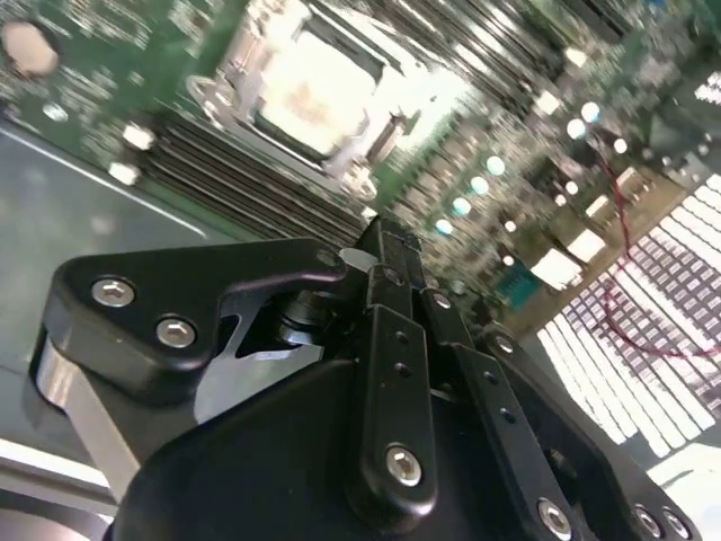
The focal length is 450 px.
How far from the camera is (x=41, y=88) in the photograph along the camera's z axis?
20.5 centimetres

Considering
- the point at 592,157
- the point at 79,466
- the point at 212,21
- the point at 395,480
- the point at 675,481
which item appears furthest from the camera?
the point at 592,157

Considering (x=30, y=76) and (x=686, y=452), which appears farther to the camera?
(x=30, y=76)

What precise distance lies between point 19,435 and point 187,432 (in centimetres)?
8.2

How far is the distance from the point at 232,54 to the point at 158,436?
0.178 m

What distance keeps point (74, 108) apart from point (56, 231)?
67 millimetres

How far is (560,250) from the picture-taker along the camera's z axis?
23.2 centimetres

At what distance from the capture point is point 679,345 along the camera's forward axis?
179 millimetres

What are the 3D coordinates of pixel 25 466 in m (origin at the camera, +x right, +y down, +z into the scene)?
(-0.087, 0.052, 0.115)

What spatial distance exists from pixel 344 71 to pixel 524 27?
0.271 ft

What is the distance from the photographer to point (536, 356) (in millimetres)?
240

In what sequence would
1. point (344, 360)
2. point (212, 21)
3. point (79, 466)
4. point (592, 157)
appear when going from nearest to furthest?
point (344, 360) → point (79, 466) → point (212, 21) → point (592, 157)

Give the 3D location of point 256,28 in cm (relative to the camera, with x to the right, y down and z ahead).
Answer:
(-4.4, -10.2, 19.0)

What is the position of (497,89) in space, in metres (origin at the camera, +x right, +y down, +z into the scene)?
(0.065, -0.084, 0.210)

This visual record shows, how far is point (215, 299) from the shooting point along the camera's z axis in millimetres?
83

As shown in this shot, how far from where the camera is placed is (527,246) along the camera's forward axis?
250 mm

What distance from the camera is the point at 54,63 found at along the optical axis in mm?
197

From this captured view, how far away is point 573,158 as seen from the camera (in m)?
0.231

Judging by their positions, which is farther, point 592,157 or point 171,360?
point 592,157

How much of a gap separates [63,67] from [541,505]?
0.245 metres

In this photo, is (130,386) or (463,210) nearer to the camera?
(130,386)

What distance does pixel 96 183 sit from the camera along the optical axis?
22.1 centimetres

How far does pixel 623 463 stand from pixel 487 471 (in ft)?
0.124
